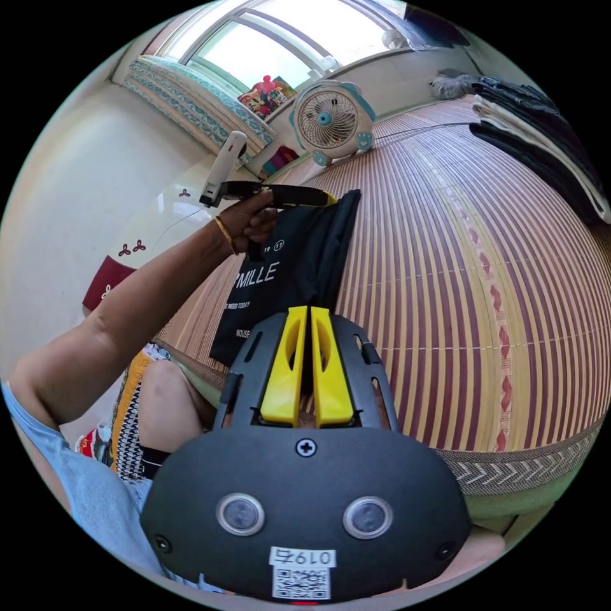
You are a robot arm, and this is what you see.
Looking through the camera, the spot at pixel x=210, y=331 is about 70 cm away.
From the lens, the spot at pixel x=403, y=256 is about 28 cm away.
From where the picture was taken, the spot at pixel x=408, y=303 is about 24 cm away.
